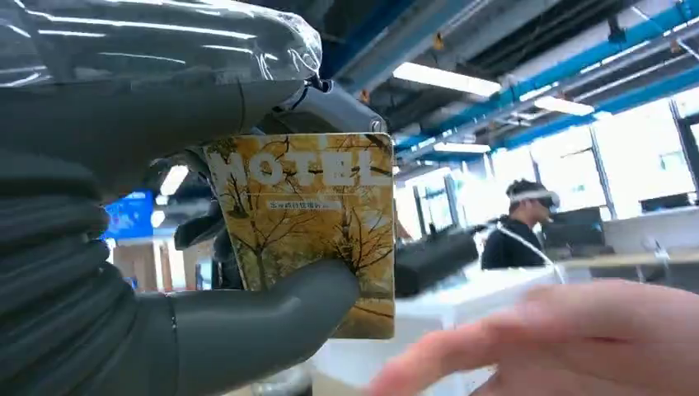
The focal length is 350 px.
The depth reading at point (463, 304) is 311 mm.
